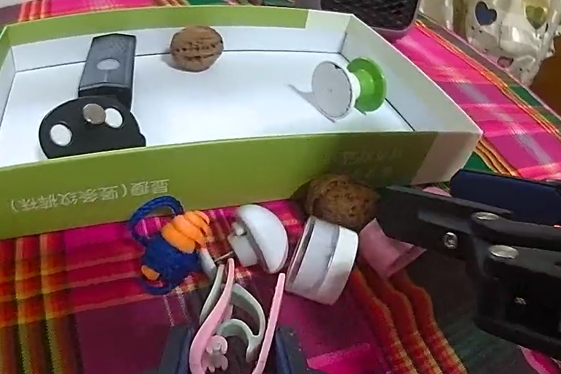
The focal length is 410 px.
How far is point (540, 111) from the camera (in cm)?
30.5
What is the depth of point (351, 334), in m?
0.136
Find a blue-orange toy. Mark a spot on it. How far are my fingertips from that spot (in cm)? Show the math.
Where the fingertips would meet: at (230, 341), depth ≈ 13.1 cm
Blue-orange toy: at (170, 255), depth ≈ 13.1 cm
Ahead = object depth − fingertip depth = 13.1 − 13.1 = 0.0 cm
Right of the fingertips ≈ -1.9 cm
Down from the fingertips ≈ -2.8 cm
Distance = √(ahead² + right² + down²) = √(0.0² + (-1.9)² + (-2.8)²) = 3.4 cm
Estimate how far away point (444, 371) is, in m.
0.129
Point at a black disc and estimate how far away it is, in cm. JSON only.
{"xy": [89, 138], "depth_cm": 15.9}
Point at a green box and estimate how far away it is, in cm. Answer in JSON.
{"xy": [417, 138], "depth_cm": 16.4}
